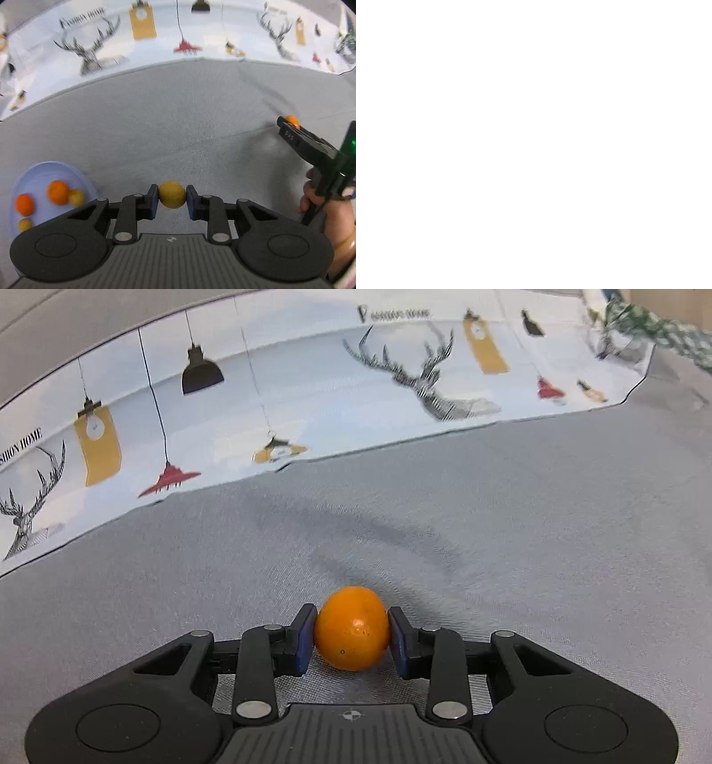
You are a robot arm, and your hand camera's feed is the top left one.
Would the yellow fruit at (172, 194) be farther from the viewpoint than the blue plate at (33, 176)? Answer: No
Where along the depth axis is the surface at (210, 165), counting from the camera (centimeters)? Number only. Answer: 24.3
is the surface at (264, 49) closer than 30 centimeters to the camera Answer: No
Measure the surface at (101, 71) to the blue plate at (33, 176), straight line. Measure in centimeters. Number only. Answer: 26.5
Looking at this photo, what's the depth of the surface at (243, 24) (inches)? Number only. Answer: 14.9
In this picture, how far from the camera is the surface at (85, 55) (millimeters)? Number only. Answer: 341
